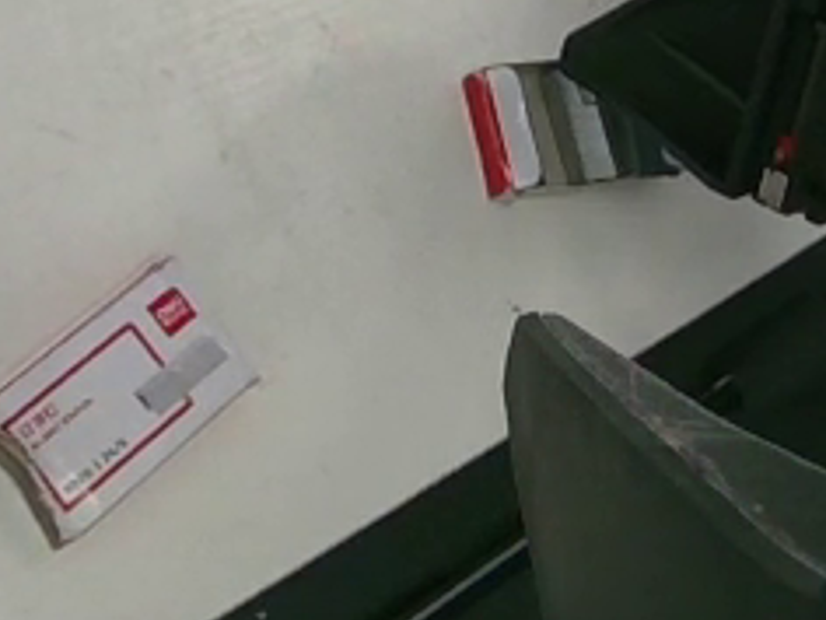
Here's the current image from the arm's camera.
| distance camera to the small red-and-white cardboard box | 33.9 cm |
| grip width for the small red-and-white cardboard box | 4.0 cm |
